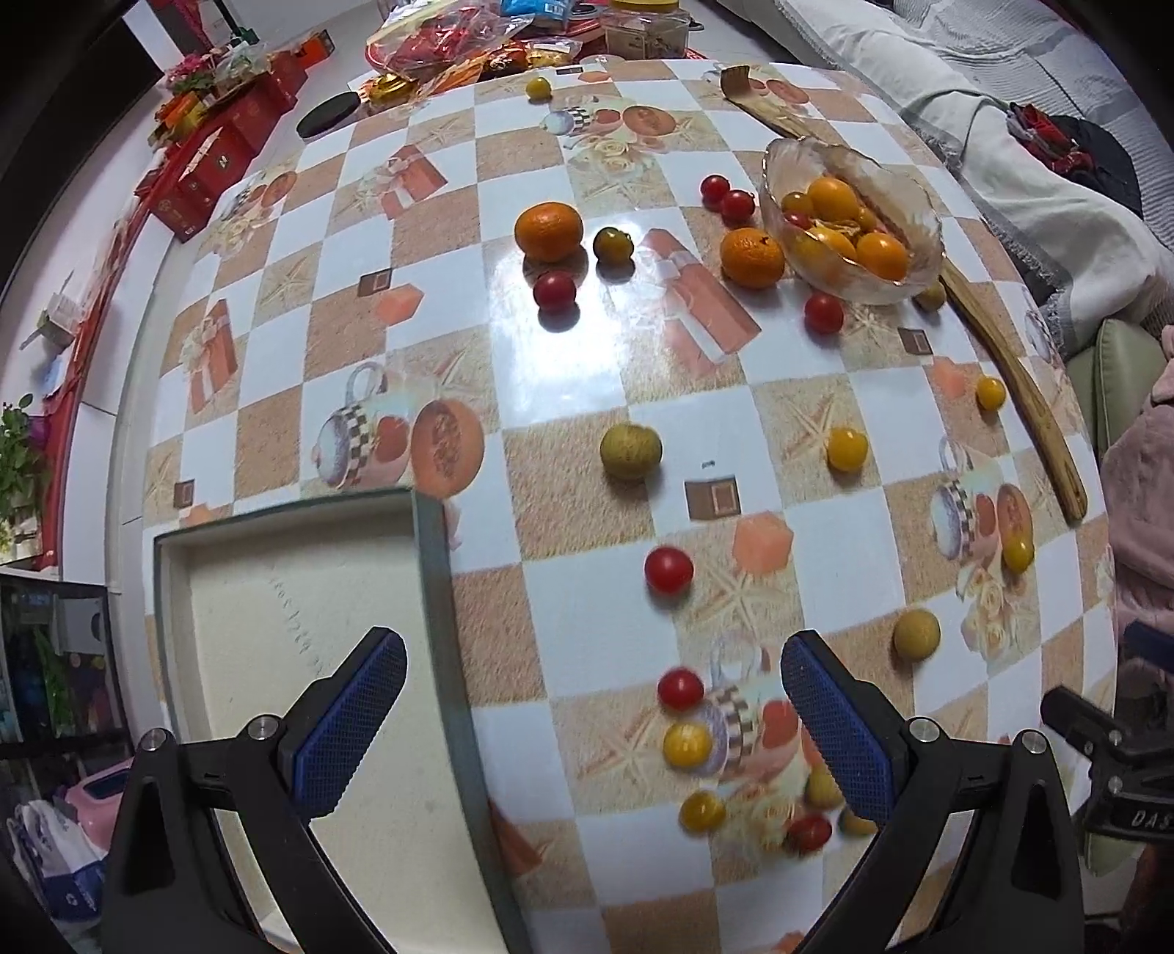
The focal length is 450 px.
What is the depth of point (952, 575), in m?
0.192
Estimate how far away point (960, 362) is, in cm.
21.4
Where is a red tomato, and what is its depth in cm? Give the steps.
Position in the image: (666, 568)
Edges: (644, 571), (693, 571)
Size in the image = 693 - 644 = 49 px
True size ≈ 2.1 cm
Distance = focal length · true size / size in the image = 450 · 2.1 / 49 = 19.3 cm
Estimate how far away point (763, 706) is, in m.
0.190
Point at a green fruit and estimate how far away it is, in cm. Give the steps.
Position in the image: (629, 448)
Edges: (600, 444), (660, 459)
Size in the image = √((660 - 600)² + (459 - 444)²) = 62 px
True size ≈ 2.7 cm
Distance = focal length · true size / size in the image = 450 · 2.7 / 62 = 19.6 cm
